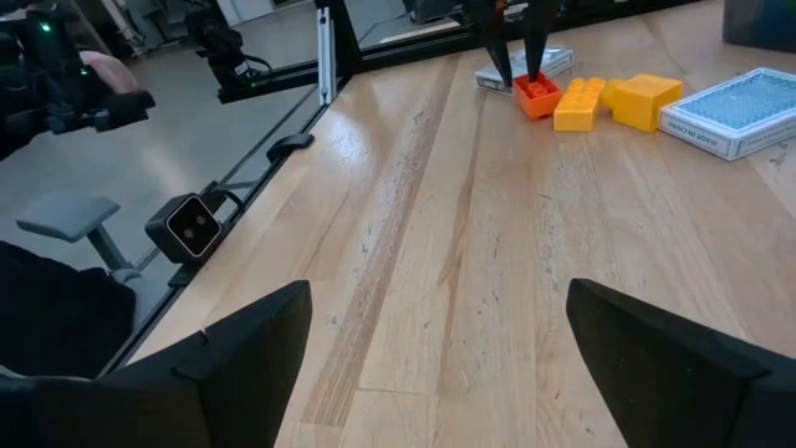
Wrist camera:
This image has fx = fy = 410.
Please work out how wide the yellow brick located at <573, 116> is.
approx. 0.032 metres
